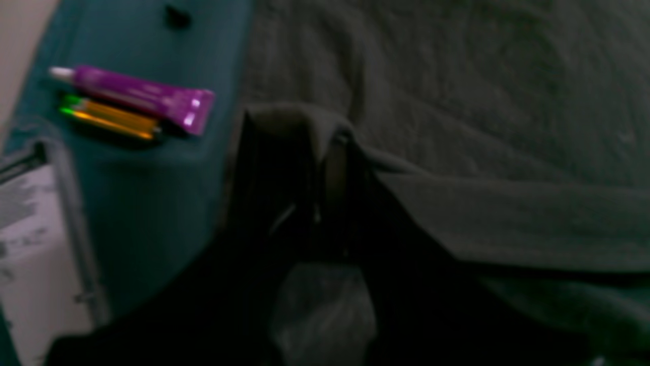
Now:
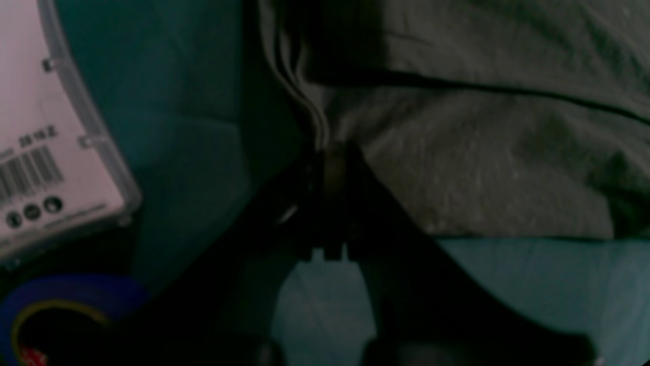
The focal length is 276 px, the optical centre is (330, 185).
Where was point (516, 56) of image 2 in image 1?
[461, 230]
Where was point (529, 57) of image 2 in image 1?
[477, 229]
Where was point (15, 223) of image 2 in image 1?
out of view
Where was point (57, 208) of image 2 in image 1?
out of view
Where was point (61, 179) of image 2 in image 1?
out of view
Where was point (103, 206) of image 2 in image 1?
out of view
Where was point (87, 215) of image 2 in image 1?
out of view
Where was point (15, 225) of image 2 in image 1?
out of view
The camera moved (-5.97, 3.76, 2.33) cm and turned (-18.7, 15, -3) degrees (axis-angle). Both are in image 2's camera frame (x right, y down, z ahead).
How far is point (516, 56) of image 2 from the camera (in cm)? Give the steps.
Match in image 1: (461, 230)
Lens distortion: small
Corrected for the turn = (461, 230) rotated by (18.7, -15, 3) degrees = (380, 143)
Disparity in x = 380 - 516 = -136 px
Pixels from centre = 380 - 330 = 50 px
Depth = (focal length · move right - pixels from centre · move ahead) / disparity = (276 · (-5.97) - 50 · 2.33) / (-136) = (-1647.72 - 116.5) / (-136) = -1764.22 / (-136) = 13.0 cm
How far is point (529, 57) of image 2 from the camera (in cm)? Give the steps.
Match in image 1: (477, 229)
Lens distortion: small
Corrected for the turn = (477, 229) rotated by (18.7, -15, 3) degrees = (393, 143)
Disparity in x = 393 - 529 = -136 px
Pixels from centre = 393 - 330 = 63 px
Depth = (focal length · move right - pixels from centre · move ahead) / disparity = (276 · (-5.97) - 63 · 2.33) / (-136) = (-1647.72 - 146.79) / (-136) = -1794.51 / (-136) = 13.2 cm
